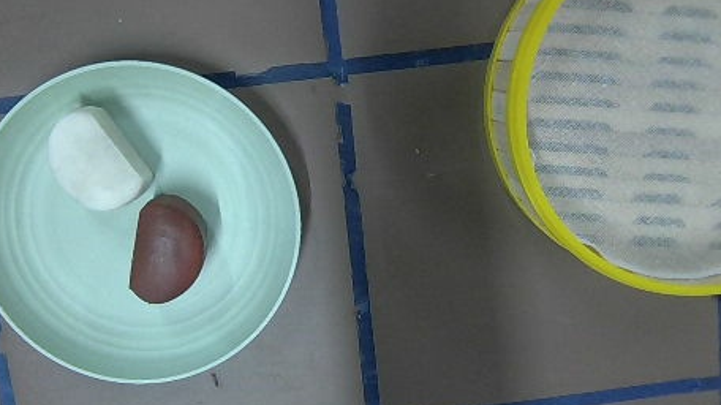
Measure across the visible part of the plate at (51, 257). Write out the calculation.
Actual size ≈ 20.1 cm
Edge pixels: (134, 60), (134, 382)
Size in the image = 382 − 60 = 322 px
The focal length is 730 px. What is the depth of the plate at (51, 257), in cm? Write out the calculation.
Distance from the camera = focal length × actual size / size in the image = 730 × 20.1 / 322 = 45.6 cm
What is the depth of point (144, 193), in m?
0.464
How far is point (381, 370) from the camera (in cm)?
49.2
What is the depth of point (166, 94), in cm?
44.7
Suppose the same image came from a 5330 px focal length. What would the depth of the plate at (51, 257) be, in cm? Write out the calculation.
Distance from the camera = focal length × actual size / size in the image = 5330 × 20.1 / 322 = 332.7 cm
